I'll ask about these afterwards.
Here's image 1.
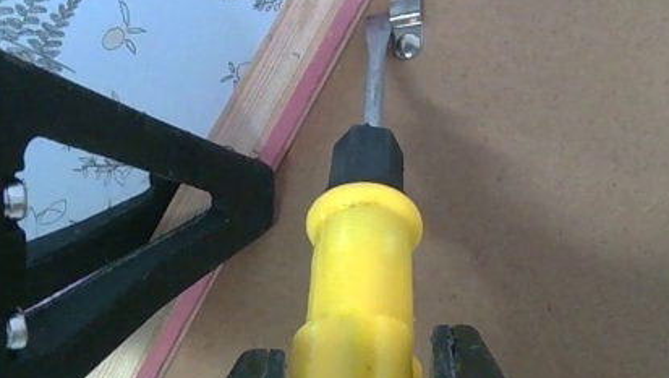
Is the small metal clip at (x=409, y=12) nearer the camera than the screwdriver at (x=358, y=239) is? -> No
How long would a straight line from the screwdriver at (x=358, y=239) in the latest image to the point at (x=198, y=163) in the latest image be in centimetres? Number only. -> 4.7
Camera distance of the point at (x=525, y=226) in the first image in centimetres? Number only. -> 14.3
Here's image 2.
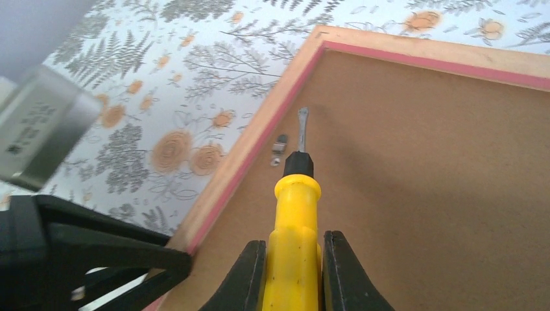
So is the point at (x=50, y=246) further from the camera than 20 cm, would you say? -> No
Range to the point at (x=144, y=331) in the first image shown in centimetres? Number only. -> 16.0
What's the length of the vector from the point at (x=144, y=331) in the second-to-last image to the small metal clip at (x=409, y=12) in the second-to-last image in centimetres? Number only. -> 9.6
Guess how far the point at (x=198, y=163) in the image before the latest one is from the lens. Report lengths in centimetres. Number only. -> 13.9
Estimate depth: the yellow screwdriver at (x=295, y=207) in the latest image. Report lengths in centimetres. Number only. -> 10.1
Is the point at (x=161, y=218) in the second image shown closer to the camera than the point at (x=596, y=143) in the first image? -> No
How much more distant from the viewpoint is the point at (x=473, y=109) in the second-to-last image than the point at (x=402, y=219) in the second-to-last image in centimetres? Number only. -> 4.2
